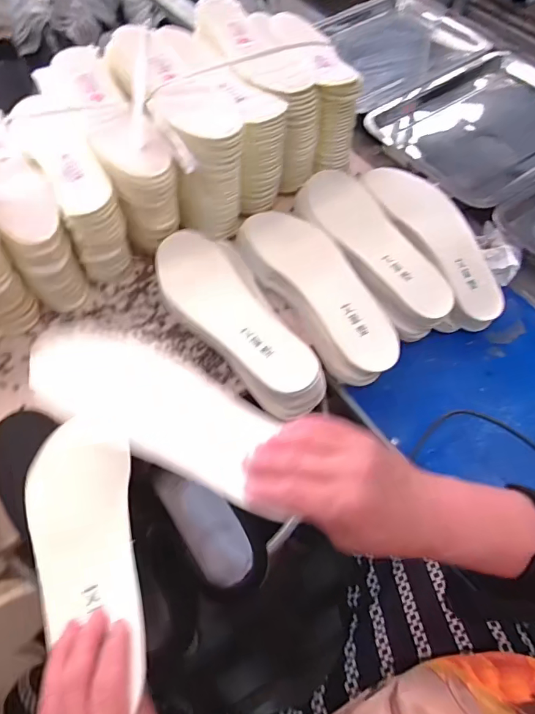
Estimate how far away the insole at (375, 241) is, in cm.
56.3
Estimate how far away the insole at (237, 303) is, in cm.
50.2
